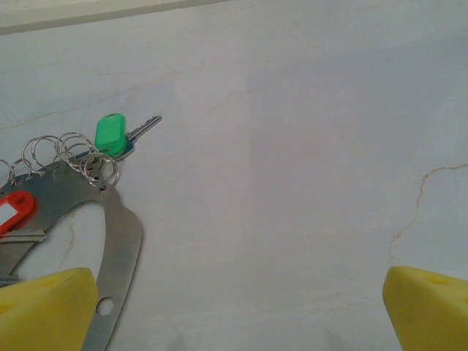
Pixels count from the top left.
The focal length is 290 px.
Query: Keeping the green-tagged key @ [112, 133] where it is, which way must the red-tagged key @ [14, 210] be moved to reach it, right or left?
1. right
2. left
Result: 1
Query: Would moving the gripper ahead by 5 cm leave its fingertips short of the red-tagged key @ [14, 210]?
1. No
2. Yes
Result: 2
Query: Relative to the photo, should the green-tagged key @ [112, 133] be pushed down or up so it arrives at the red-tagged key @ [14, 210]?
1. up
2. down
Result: 2
